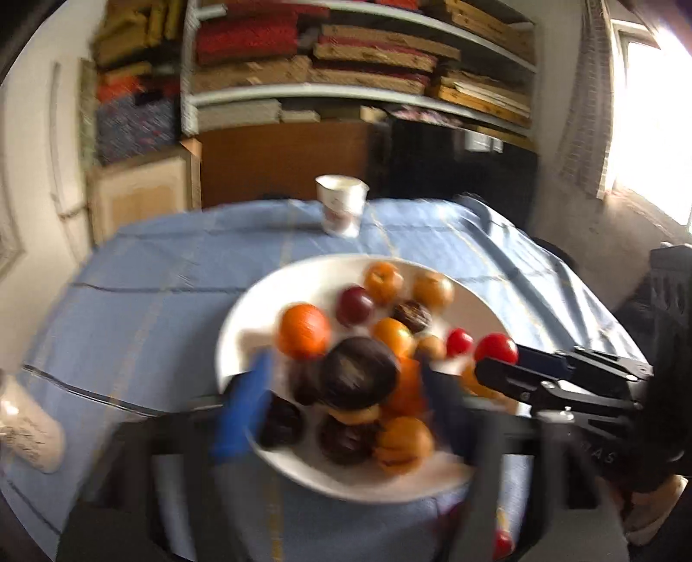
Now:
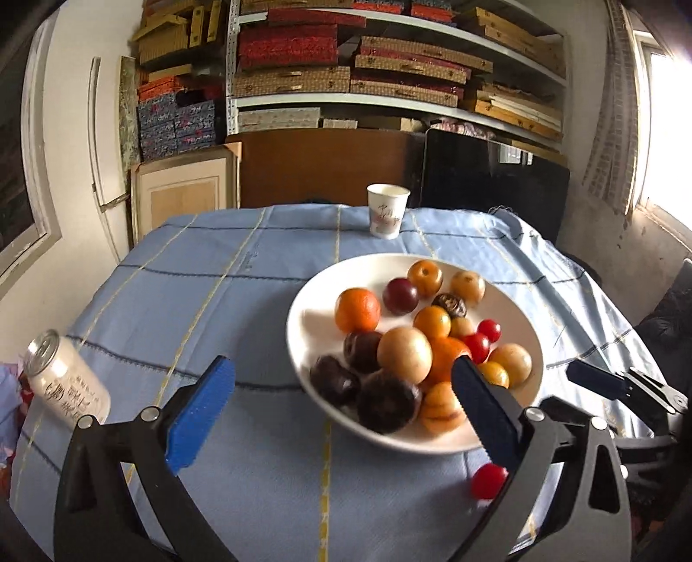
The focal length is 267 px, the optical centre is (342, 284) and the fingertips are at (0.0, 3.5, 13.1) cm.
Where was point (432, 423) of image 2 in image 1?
[389, 467]
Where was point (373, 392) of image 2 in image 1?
[319, 432]
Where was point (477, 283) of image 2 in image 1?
[442, 285]
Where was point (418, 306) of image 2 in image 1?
[374, 317]
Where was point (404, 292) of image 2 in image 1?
[356, 302]
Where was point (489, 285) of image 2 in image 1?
[457, 286]
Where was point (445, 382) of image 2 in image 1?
[404, 416]
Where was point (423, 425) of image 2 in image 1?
[380, 468]
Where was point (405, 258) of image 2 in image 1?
[358, 260]
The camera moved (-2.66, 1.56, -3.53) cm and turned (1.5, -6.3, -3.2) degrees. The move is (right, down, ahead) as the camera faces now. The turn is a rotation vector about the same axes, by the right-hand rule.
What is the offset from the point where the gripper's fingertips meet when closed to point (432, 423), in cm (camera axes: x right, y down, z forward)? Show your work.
In image 1: (389, 467)
Lens distortion: too large to triangulate
Depth ≈ 15.6 cm
Right of the camera ≈ 6.1 cm
Down from the camera ≈ 9.4 cm
From the fingertips = (right, down, depth) - fingertips = (6.1, 9.4, 15.6) - (0.0, 3.5, 13.1) = (6.1, 5.9, 2.5) cm
Between the fingers? no
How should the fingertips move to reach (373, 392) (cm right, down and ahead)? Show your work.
In image 1: (319, 432)
Lens distortion: too large to triangulate
Depth ≈ 15.5 cm
Right of the camera ≈ 1.9 cm
Down from the camera ≈ 6.7 cm
From the fingertips = (right, down, depth) - fingertips = (1.9, 6.7, 15.5) - (0.0, 3.5, 13.1) = (1.9, 3.2, 2.4) cm
Between the fingers? no
